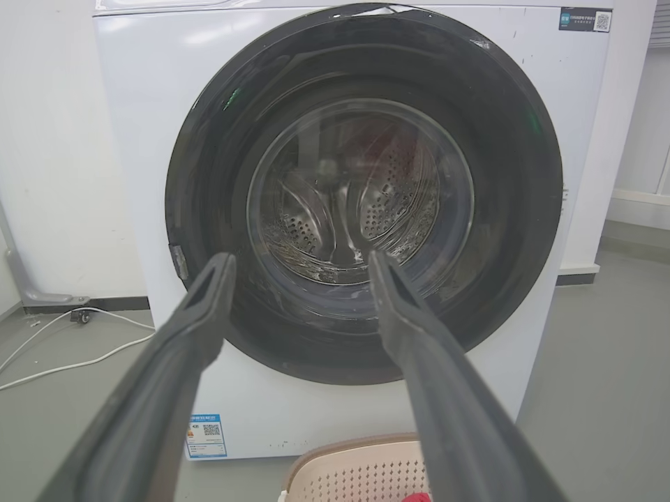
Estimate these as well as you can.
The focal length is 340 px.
closer one? the point at (263,84) / the point at (523,166)
Answer:
the point at (263,84)
farther from camera: the point at (322,223) or the point at (352,79)?
Answer:
the point at (322,223)
Estimate depth: the point at (574,74).
Answer:
41.8 cm
Between the point at (379,429) and the point at (320,382), what's closest to the camera?
Answer:
the point at (320,382)
